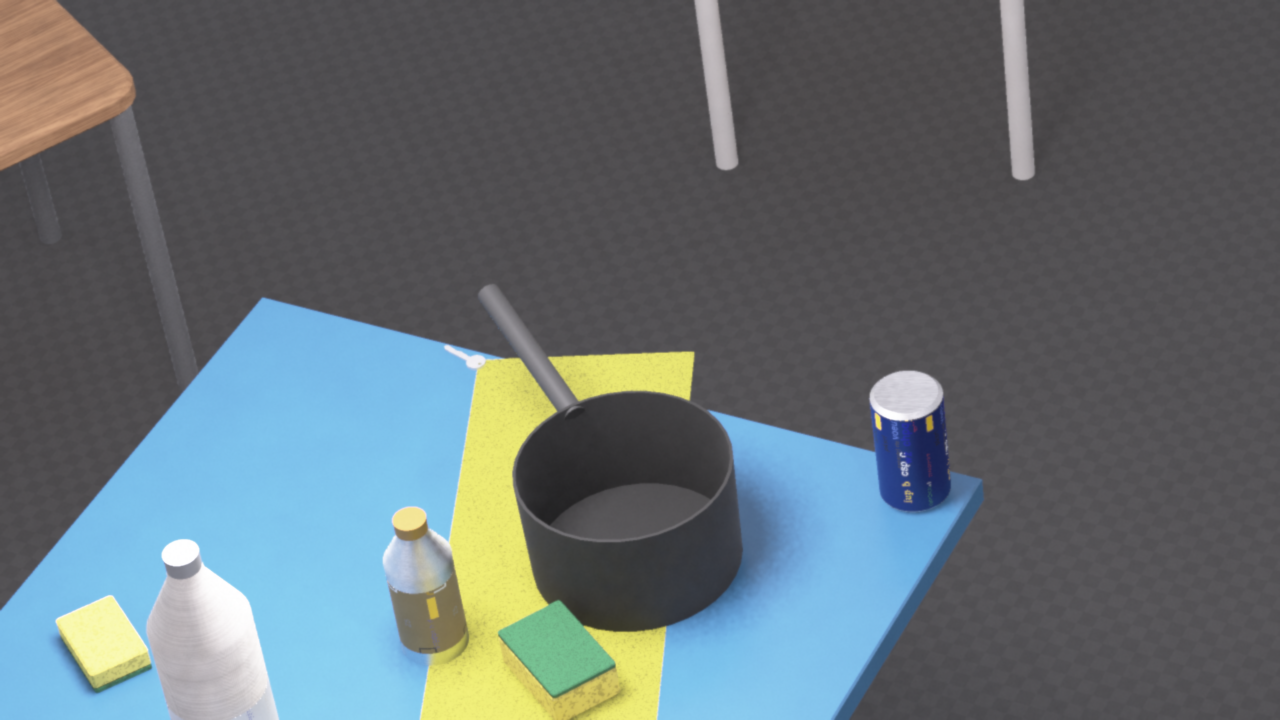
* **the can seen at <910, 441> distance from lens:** 355 cm
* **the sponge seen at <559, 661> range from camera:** 347 cm
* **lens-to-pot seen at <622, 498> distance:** 367 cm
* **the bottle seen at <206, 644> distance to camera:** 324 cm
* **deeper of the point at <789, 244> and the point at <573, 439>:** the point at <789, 244>
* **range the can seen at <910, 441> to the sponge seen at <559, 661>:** 38 cm
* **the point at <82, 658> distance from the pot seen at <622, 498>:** 52 cm
